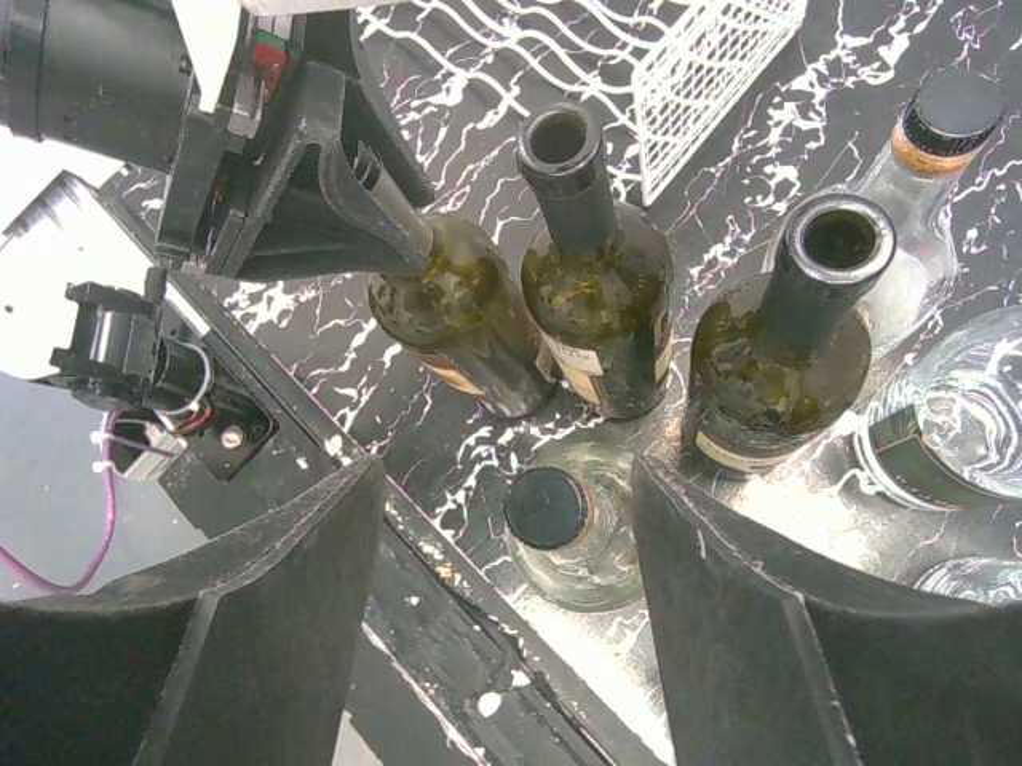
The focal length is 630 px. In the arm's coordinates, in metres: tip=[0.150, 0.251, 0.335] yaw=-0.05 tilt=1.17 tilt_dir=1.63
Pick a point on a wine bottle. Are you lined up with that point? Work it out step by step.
Wine bottle: at (569, 538)
Spot straight below the gripper: (555, 503)
Gap right in the image ≈ 0.005 m
Gap up in the image ≈ -0.011 m
Image right, in the arm's axes = (cos(yaw), sin(yaw)) = (cos(-0.05), sin(-0.05)) = (0.999, -0.050)
Image up, in the arm's axes = (-sin(yaw), cos(yaw)) = (0.050, 0.999)
Move = gap right × image right + gap up × image up = 0.005 × (0.999, -0.050) + (-0.011) × (0.050, 0.999) = (0.004, -0.011) m
Target = tip + move = (0.150, 0.251) + (0.004, -0.011) = (0.154, 0.240) m
Distance to move = √(0.004² + (-0.011)²) = 0.012 m
Lined up (within 0.02 m)? 0.012 < 0.02, so yes
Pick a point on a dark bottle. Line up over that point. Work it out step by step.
Dark bottle: at (459, 315)
Spot straight below the gripper: (555, 503)
Gap right in the image ≈ -0.055 m
Gap up in the image ≈ 0.097 m
Image right, in the arm's axes = (cos(yaw), sin(yaw)) = (cos(-0.05), sin(-0.05)) = (0.999, -0.050)
Image up, in the arm's axes = (-sin(yaw), cos(yaw)) = (0.050, 0.999)
Move = gap right × image right + gap up × image up = -0.055 × (0.999, -0.050) + 0.097 × (0.050, 0.999) = (-0.050, 0.100) m
Target = tip + move = (0.150, 0.251) + (-0.050, 0.100) = (0.100, 0.351) m
Distance to move = √((-0.050)² + 0.100²) = 0.112 m
Lined up before moving (within 0.02 m)? 0.112 ≥ 0.02, so no
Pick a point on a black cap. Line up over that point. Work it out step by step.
Black cap: at (955, 110)
Spot straight below the gripper: (555, 503)
Gap right in the image ≈ 0.142 m
Gap up in the image ≈ 0.130 m
Image right, in the arm's axes = (cos(yaw), sin(yaw)) = (cos(-0.05), sin(-0.05)) = (0.999, -0.050)
Image up, in the arm's axes = (-sin(yaw), cos(yaw)) = (0.050, 0.999)
Move = gap right × image right + gap up × image up = 0.142 × (0.999, -0.050) + 0.130 × (0.050, 0.999) = (0.148, 0.123) m
Target = tip + move = (0.150, 0.251) + (0.148, 0.123) = (0.298, 0.374) m
Distance to move = √(0.148² + 0.123²) = 0.192 m
Lined up before moving (within 0.02 m)? 0.192 ≥ 0.02, so no
